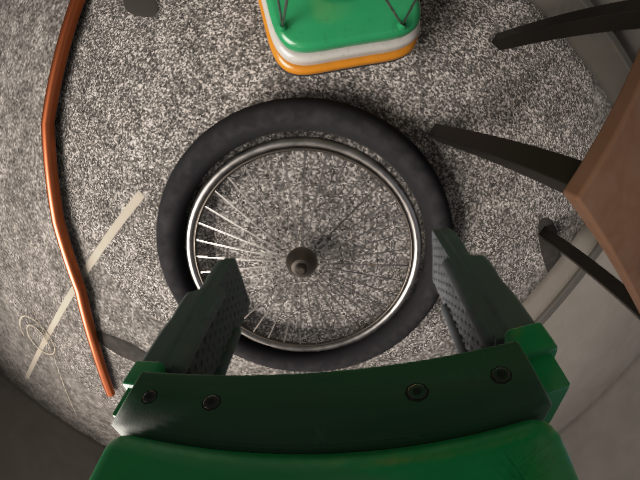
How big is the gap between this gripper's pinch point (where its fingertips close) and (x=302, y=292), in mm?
1164

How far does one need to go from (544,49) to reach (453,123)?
1.787ft

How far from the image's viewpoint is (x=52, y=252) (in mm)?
1232

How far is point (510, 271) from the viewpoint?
1262mm

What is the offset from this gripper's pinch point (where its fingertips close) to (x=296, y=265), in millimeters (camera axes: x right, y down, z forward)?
(-89, 74, 941)

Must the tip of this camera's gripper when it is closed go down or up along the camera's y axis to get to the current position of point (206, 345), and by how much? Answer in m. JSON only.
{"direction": "down", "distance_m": 0.026}

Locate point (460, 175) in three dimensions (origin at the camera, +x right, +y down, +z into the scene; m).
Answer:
(0.526, -0.242, 1.093)

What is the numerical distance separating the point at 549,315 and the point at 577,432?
5.021ft

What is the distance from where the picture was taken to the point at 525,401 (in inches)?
1.77

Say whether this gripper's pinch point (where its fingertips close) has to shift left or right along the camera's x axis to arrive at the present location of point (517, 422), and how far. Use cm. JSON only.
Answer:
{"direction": "right", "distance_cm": 2.9}

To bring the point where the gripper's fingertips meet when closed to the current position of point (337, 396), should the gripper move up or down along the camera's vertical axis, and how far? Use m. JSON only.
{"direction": "down", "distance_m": 0.017}

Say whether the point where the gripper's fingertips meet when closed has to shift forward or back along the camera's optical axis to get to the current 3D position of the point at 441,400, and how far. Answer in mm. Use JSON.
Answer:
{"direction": "back", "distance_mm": 101}

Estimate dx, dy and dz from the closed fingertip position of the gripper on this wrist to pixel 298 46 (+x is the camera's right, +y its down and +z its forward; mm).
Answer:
(-60, -484, 519)

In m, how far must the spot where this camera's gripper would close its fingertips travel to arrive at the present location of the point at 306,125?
0.862

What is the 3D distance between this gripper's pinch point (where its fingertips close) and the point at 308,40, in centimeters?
71.0

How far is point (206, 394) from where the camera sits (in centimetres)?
6.2

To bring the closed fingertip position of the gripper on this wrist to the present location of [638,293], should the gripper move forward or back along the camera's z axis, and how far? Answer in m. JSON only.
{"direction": "forward", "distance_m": 0.240}

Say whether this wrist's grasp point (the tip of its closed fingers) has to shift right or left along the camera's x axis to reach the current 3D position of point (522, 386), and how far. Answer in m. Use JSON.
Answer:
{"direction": "right", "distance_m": 0.032}

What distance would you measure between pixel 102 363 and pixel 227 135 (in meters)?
1.538

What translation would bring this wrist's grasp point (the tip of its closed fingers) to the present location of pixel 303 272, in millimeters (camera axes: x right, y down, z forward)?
(-65, 98, 940)
